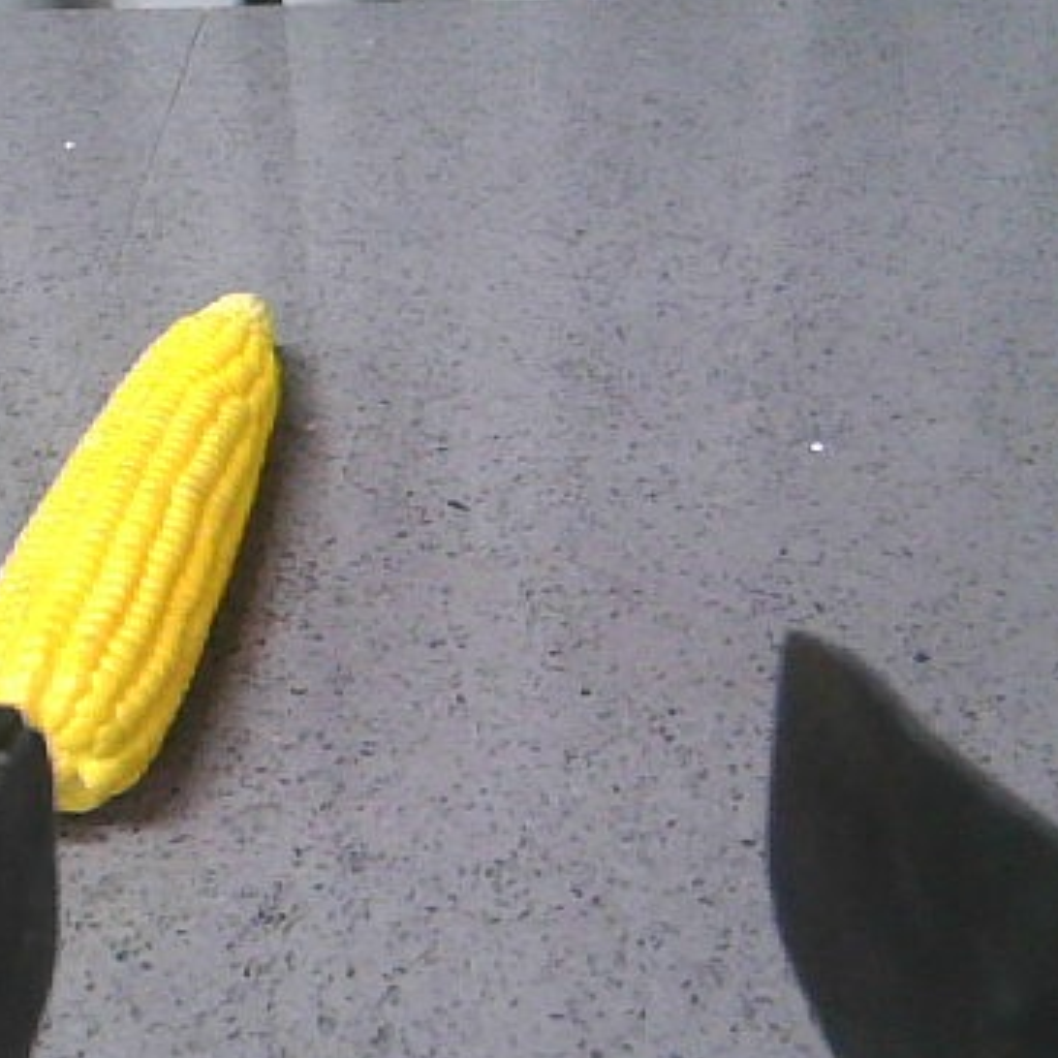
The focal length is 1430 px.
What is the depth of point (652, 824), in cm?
31.6
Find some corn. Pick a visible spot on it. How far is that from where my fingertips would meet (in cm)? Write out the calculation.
Where the fingertips would meet: pixel (428, 798), depth ≈ 11.7 cm
Corn: pixel (88, 629), depth ≈ 30.7 cm
Ahead = object depth - fingertip depth = 30.7 - 11.7 = 19.0 cm
Right of the fingertips ≈ -6.8 cm
Down from the fingertips ≈ 1.6 cm
Distance = √(ahead² + right² + down²) = √(19.0² + (-6.8)² + 1.6²) = 20.2 cm
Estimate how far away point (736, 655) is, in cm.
35.2
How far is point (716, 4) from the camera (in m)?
0.664
